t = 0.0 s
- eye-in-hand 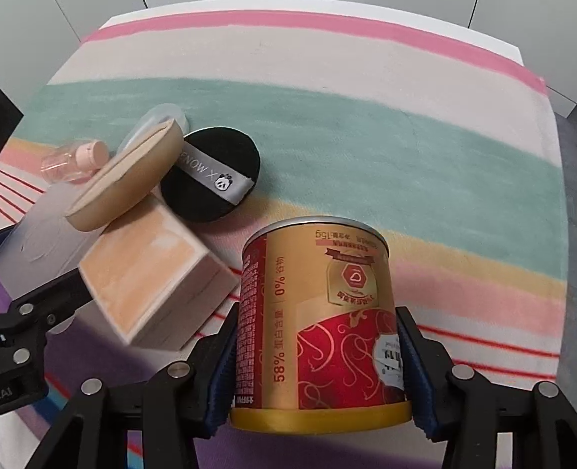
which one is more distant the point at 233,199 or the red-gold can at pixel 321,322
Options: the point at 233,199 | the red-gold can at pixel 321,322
the point at 233,199
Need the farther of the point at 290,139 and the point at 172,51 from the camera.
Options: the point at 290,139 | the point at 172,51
the point at 172,51
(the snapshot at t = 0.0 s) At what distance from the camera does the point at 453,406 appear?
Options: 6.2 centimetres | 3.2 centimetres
6.2 centimetres
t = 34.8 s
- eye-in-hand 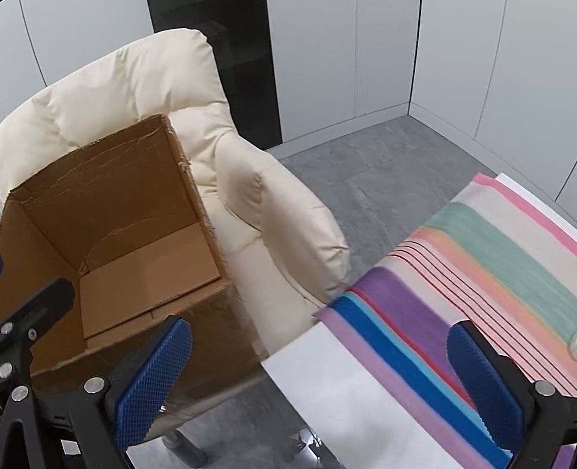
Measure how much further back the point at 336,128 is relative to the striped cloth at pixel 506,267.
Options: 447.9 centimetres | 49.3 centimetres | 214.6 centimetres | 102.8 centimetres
102.8 centimetres
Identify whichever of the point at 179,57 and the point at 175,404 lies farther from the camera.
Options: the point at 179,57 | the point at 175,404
the point at 179,57
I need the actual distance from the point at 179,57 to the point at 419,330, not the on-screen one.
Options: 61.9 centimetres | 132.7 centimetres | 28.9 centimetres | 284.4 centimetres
61.9 centimetres
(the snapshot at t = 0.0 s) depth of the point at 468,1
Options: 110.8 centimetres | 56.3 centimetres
56.3 centimetres
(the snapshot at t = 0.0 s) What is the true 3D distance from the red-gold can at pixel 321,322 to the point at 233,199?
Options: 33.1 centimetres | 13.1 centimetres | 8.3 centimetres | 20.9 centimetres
8.3 centimetres
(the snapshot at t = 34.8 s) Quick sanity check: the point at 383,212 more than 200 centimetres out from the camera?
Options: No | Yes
No
